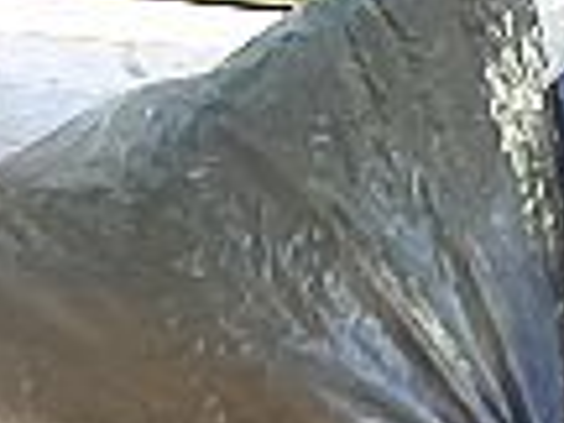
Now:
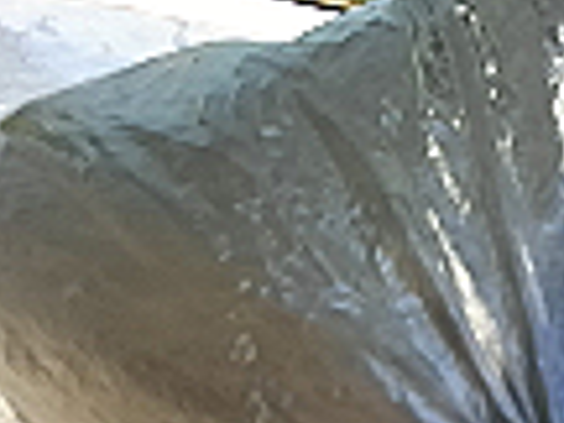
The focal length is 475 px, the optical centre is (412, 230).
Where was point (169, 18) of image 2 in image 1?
[112, 42]
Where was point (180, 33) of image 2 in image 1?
[127, 55]
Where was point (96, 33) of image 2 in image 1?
[40, 67]
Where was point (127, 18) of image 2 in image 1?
[70, 47]
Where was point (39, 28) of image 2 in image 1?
out of view
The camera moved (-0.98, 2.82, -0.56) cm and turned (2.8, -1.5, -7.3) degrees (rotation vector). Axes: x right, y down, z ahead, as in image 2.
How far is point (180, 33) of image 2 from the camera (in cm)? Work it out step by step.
Match in image 1: (127, 55)
Lens distortion: small
Corrected for the turn = (127, 55) rotated by (-2.8, 1.5, 7.3) degrees = (171, 51)
Disparity in y = 51 − 33 = 18 px
Pixels from centre = 51 − 230 = -179 px
Depth = (focal length × move down − pixels from centre × move ahead) ÷ disparity = (475 × 2.82 − (-179) × (-0.56)) ÷ 18 = (1339.5 − 100.24) ÷ 18 = 1239.26 ÷ 18 = 68.8 cm
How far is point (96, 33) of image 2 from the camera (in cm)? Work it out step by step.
Match in image 1: (40, 67)
Lens distortion: small
Corrected for the turn = (40, 67) rotated by (-2.8, 1.5, 7.3) degrees = (87, 52)
Disparity in y = 52 − 33 = 19 px
Pixels from centre = 52 − 230 = -178 px
Depth = (focal length × move down − pixels from centre × move ahead) ÷ disparity = (475 × 2.82 − (-178) × (-0.56)) ÷ 19 = (1339.5 − 99.68) ÷ 19 = 1239.82 ÷ 19 = 65.3 cm
